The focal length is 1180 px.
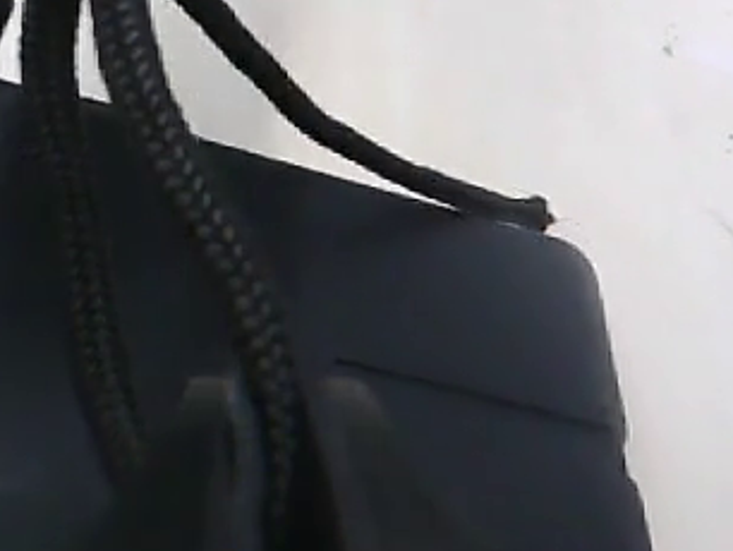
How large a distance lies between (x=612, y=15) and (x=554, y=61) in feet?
0.192

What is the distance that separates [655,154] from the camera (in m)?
0.480

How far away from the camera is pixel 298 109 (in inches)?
15.72

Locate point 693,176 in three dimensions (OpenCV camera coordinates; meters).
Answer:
(0.130, -0.040, 0.480)

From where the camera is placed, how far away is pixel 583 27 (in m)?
0.522

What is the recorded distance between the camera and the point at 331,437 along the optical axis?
102mm

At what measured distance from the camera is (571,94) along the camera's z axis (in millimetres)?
485

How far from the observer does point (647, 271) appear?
1.417 ft

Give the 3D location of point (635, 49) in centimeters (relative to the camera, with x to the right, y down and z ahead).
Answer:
(11.9, -10.0, 52.7)

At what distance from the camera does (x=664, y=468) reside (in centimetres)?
37.5

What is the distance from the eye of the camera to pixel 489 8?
0.504 meters

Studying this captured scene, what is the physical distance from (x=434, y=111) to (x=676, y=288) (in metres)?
0.108

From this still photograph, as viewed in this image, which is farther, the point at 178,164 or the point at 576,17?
the point at 576,17

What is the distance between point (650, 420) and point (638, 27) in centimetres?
22.3

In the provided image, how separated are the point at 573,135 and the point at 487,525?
0.759ft

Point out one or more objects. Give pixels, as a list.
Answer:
- black cord (178, 190)
